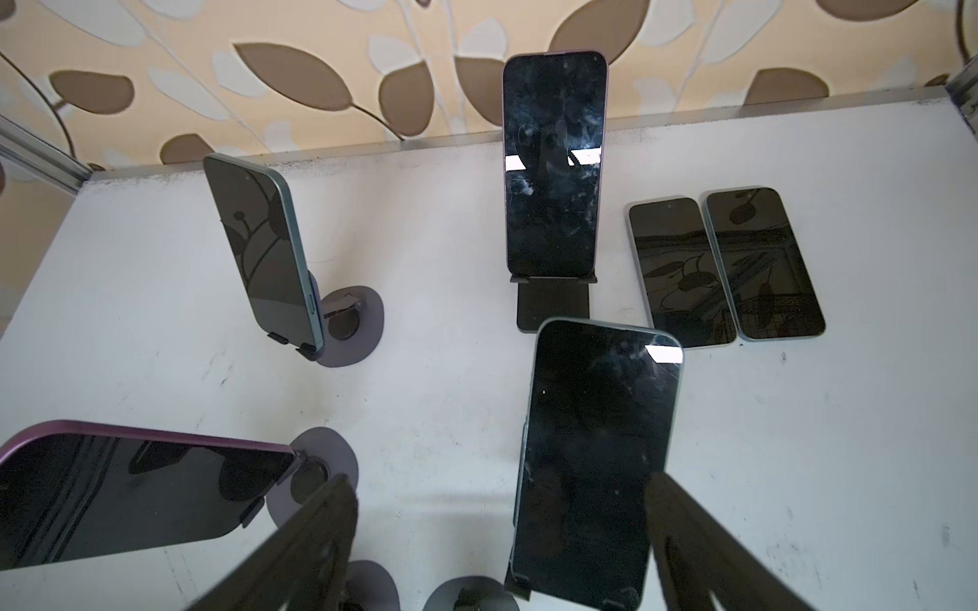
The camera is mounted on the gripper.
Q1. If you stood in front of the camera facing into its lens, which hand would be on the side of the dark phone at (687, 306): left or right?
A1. left

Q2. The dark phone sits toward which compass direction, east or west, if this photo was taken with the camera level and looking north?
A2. east

